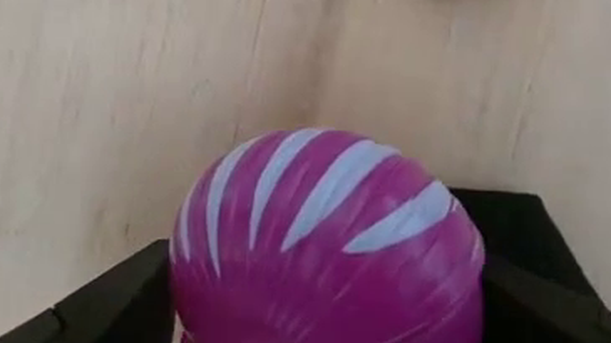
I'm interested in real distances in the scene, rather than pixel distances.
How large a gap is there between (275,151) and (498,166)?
5.4 centimetres

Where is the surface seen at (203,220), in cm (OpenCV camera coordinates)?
(-1.6, 0.8, 8.5)

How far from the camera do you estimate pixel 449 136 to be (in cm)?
11.7

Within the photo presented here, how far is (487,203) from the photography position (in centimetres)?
11.1

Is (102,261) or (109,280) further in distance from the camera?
(102,261)

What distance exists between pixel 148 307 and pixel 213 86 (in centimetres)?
5.2

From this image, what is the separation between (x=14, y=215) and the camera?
0.388 ft

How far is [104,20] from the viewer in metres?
0.116

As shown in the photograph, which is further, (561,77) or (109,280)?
(561,77)

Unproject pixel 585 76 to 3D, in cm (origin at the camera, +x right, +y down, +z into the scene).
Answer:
(5.7, -2.0, 11.6)

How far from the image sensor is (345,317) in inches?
3.08

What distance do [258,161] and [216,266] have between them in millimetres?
18

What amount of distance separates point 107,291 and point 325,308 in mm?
32

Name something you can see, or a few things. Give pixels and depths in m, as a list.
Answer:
- magenta-purple striped fruit (328,288): 0.078 m

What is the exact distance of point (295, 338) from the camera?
8.0 centimetres

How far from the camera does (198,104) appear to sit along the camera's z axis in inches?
4.60

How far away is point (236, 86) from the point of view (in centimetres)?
11.7

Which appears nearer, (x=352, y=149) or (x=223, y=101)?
(x=352, y=149)
